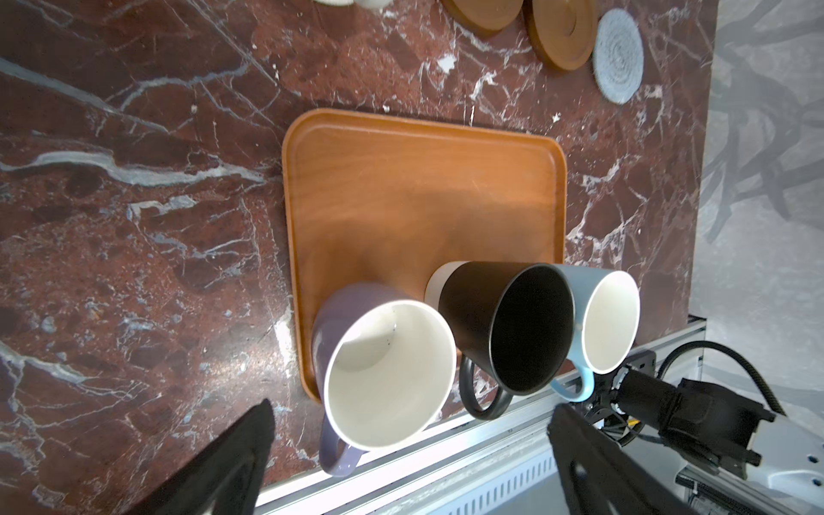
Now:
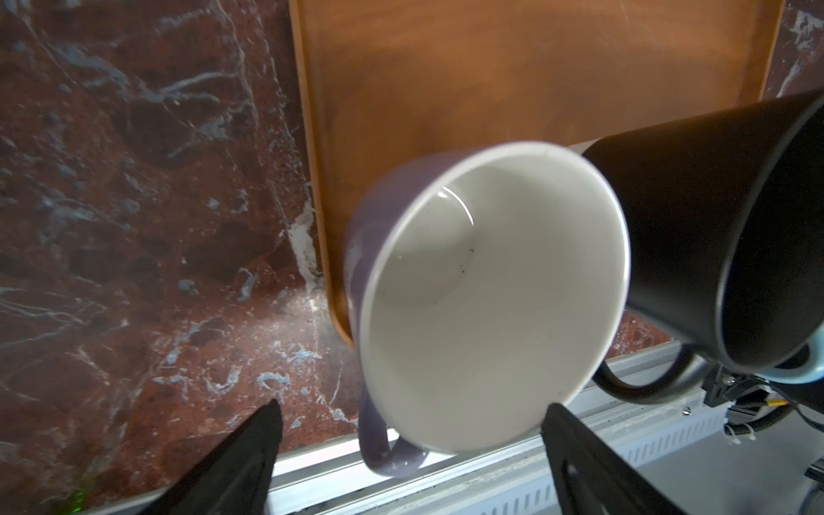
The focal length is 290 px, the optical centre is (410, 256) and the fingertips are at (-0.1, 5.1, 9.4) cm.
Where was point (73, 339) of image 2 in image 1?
[123, 409]
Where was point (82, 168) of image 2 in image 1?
[151, 299]
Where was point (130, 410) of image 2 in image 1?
[152, 460]
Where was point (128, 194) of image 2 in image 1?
[176, 311]
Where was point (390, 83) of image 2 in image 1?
[340, 237]
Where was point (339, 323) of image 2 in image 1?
[306, 384]
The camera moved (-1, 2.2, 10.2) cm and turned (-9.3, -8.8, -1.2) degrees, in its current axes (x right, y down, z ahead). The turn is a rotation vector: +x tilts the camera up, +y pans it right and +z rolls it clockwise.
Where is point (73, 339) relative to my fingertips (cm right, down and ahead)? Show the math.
Same point in image 1: (123, 409)
Lens distortion: small
With the camera's turn undone = (123, 409) rotated by (9.3, 8.8, 1.2) degrees = (211, 335)
Disparity in x = 211 − 73 = 138 px
Pixels from centre = 211 − 410 = -199 px
Depth = (focal length × move right − pixels from centre × move ahead) / disparity = (290 × (-1) − (-199) × 10.2) / 138 = (-290 − (-2029.8)) / 138 = 1739.8 / 138 = 12.6 cm
Right of the camera ≈ -14.7 cm
Down from the camera ≈ 3.4 cm
Offset = (right, down, depth) − fingertips = (-14.7, 3.4, 12.6) − (-0.1, 5.1, 9.4) = (-14.6, -1.7, 3.2) cm
If I closed now, would that point be between the fingertips? no
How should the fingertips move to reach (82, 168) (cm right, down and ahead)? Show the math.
Same point in image 1: (151, 299)
Lens distortion: small
With the camera's turn undone = (151, 299) rotated by (9.3, 8.8, 1.2) degrees = (223, 245)
Disparity in x = 223 − 82 = 141 px
Pixels from centre = 223 − 410 = -187 px
Depth = (focal length × move right − pixels from centre × move ahead) / disparity = (290 × (-1) − (-187) × 10.2) / 141 = (-290 − (-1907.4)) / 141 = 1617.4 / 141 = 11.5 cm
Right of the camera ≈ -13.1 cm
Down from the camera ≈ -3.3 cm
Offset = (right, down, depth) − fingertips = (-13.1, -3.3, 11.5) − (-0.1, 5.1, 9.4) = (-13.0, -8.4, 2.1) cm
If I closed now, would that point be between the fingertips? no
